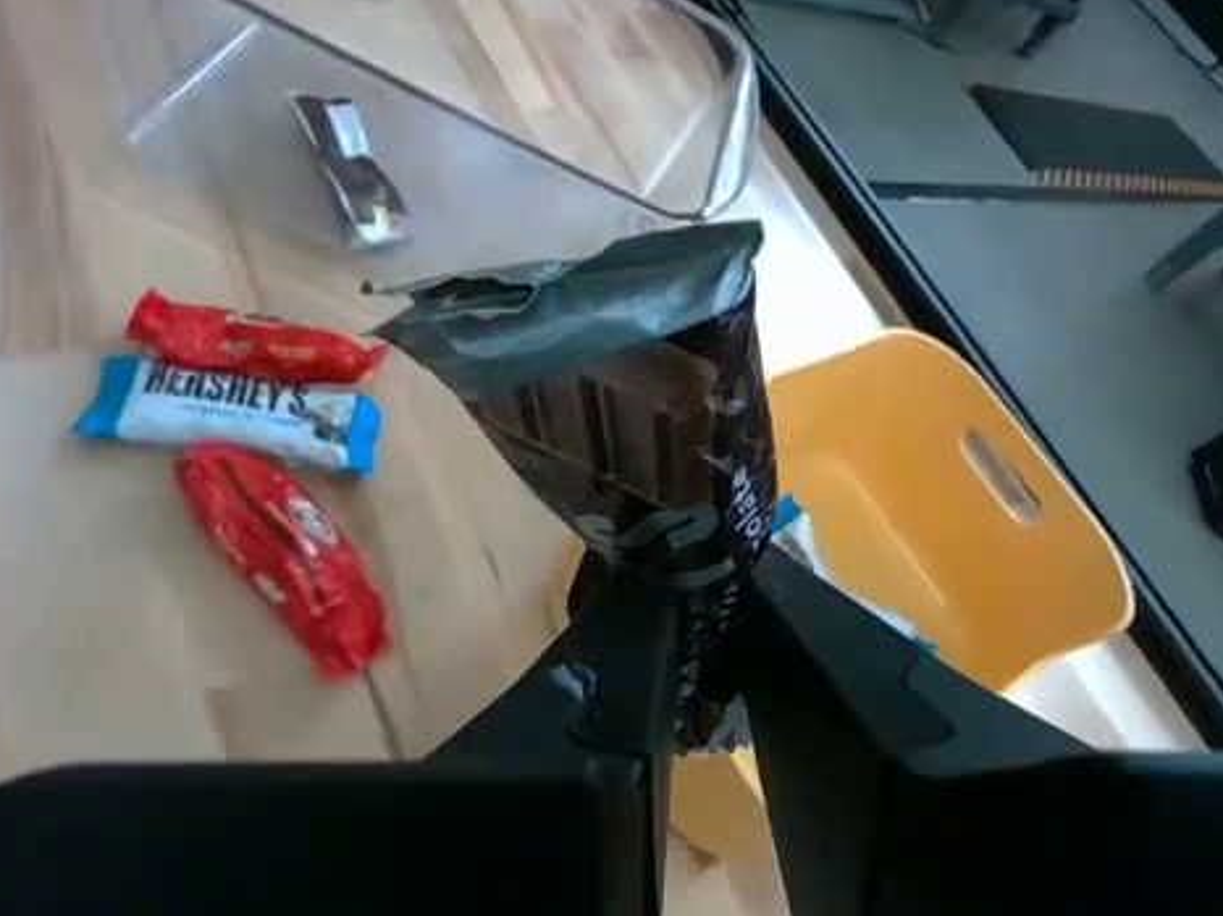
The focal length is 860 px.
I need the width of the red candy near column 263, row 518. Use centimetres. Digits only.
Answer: 3
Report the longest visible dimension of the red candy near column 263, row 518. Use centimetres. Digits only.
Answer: 9
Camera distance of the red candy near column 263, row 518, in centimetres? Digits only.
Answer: 27
